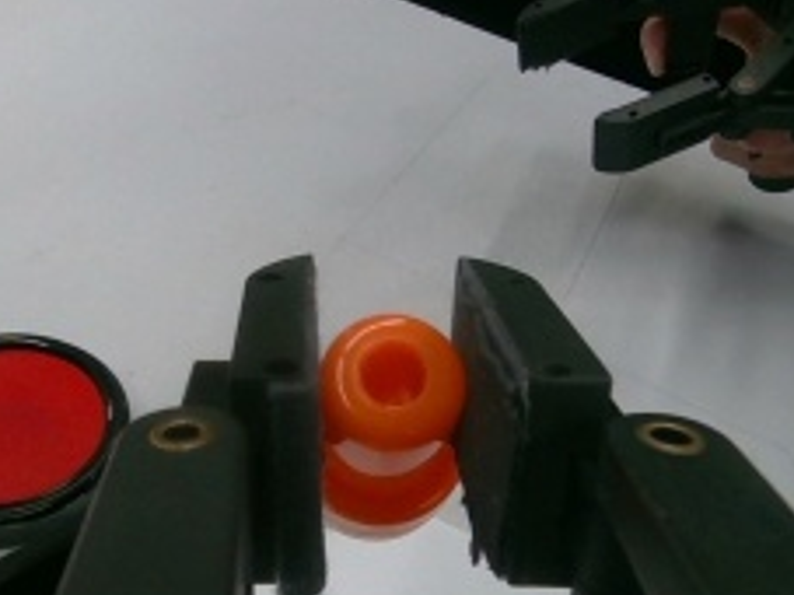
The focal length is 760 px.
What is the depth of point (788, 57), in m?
0.245
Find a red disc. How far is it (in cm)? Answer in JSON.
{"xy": [5, 421], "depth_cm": 21.6}
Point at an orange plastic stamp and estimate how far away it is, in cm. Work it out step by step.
Pixel: (390, 362)
Edge pixels: (393, 316), (393, 533)
Span in pixels = 533 - 316 = 217 px
Physical span ≈ 3.1 cm
Depth = focal length · physical span / span in pixels = 760 · 3.1 / 217 = 10.9 cm
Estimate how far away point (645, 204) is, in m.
0.374
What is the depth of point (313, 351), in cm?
8.9
